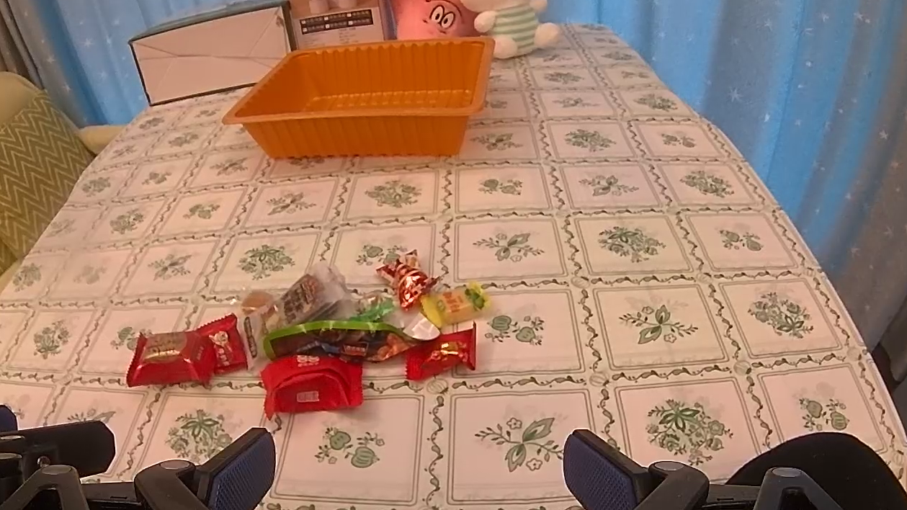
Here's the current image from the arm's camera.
Question: Looking at this picture, how long is the plump red pouch at (297, 383)?
1: 6 centimetres
2: 3 centimetres
3: 9 centimetres
4: 4 centimetres
Answer: 1

Question: Which of the orange tray and the red snack pouch at (434, 357) is at the front, depth-wise?
1: the orange tray
2: the red snack pouch
Answer: 2

Question: How wide is the plump red pouch at (297, 383) from the gripper's point of view?
1: 3 centimetres
2: 2 centimetres
3: 13 centimetres
4: 7 centimetres
Answer: 1

